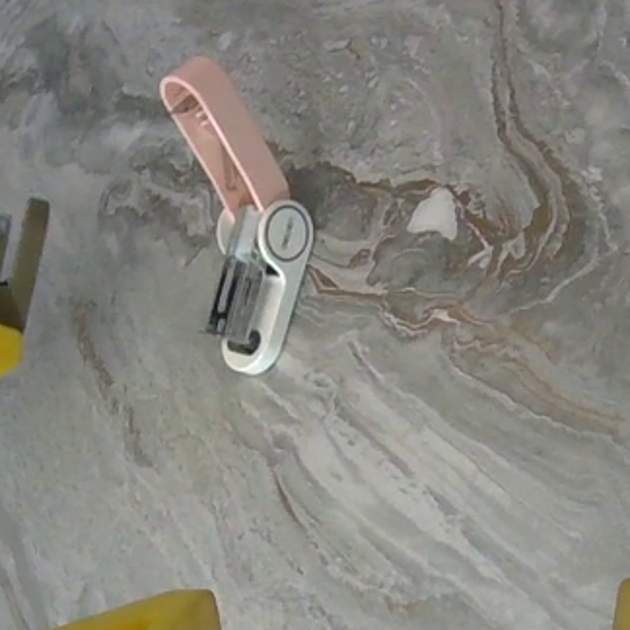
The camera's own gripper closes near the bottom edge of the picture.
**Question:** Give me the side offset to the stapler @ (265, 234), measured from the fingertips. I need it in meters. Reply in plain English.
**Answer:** The left-right offset of the stapler @ (265, 234) with respect to the end effector is 0.052 meters to the left.

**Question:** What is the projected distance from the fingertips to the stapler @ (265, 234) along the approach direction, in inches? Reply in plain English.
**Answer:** Counting only the direction the gripper points, the stapler @ (265, 234) is ahead of the jaw tips by 7.7 inches.

